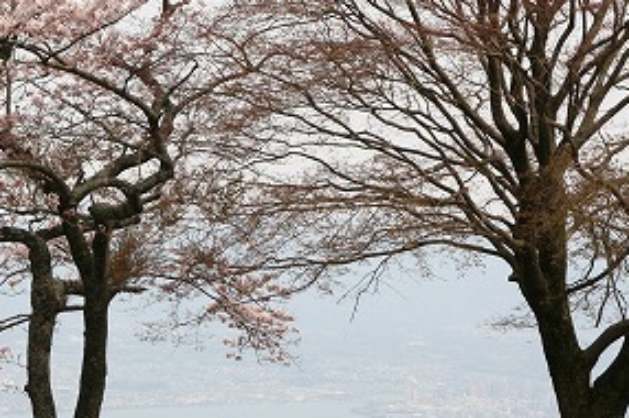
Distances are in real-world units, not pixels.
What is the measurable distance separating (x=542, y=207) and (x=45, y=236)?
760 cm

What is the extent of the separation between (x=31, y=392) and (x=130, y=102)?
4506 mm

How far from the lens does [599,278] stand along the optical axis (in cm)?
2213

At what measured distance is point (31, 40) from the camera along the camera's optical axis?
20703 mm

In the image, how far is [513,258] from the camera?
22.2 m

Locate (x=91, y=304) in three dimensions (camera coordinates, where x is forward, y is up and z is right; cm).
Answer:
(2352, -144, -336)

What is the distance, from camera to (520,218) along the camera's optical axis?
69.1 feet

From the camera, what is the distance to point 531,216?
20.3 m

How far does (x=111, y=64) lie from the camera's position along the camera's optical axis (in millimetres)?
22011

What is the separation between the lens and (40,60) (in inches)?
827

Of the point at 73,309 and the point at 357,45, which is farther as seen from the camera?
the point at 73,309

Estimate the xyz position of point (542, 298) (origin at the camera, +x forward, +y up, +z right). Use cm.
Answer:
(2228, -125, 316)

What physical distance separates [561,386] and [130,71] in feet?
24.7

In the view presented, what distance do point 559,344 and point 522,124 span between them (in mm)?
3200

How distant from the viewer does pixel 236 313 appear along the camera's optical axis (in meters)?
26.3

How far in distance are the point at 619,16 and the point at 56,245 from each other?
416 inches

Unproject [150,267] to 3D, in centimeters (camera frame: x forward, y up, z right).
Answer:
(2425, -90, -253)

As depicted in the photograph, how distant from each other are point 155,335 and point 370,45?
6.67m

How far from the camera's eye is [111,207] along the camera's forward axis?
76.1ft
